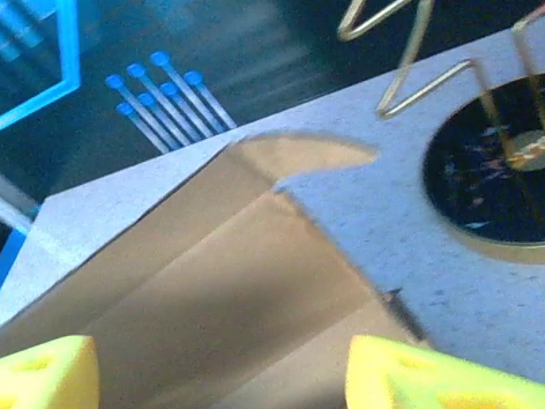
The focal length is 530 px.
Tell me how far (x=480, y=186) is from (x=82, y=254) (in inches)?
18.74

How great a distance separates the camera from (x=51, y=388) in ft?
0.23

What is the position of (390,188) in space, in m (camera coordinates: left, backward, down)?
(-0.097, -0.455, -0.014)

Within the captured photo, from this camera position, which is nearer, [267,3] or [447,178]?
[447,178]

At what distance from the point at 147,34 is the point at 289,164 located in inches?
16.11

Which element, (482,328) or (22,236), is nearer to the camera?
(482,328)

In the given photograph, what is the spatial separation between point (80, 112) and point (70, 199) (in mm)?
166

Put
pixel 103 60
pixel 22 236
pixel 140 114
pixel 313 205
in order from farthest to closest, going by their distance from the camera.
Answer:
pixel 22 236 → pixel 140 114 → pixel 103 60 → pixel 313 205

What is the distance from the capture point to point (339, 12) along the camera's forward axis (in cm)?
50.1

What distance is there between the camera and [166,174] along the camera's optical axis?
0.66 meters

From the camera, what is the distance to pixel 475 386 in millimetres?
77

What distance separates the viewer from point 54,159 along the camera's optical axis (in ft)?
2.42

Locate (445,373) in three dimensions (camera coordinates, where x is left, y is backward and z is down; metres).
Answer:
(-0.024, -0.079, 0.024)

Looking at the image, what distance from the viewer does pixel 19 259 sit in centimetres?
74.0

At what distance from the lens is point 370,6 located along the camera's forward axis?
0.49m

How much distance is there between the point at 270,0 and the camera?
49.8cm
